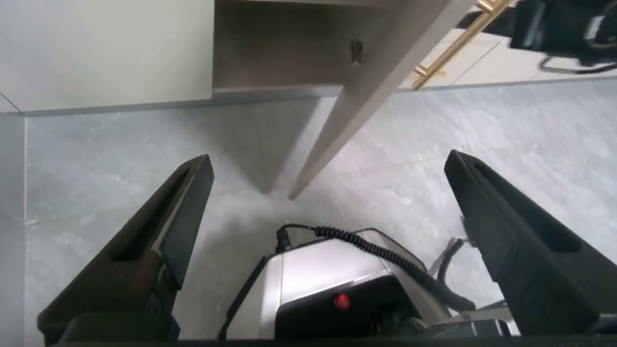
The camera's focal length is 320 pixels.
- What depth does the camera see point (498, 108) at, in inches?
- I'd estimate 52.0 in.
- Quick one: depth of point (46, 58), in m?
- About 0.579 m from the camera.
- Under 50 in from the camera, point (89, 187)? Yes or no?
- Yes
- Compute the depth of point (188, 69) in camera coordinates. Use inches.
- About 28.4 in.
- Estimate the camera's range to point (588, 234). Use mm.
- 1186 mm or so.
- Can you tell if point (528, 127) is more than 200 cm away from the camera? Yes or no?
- No
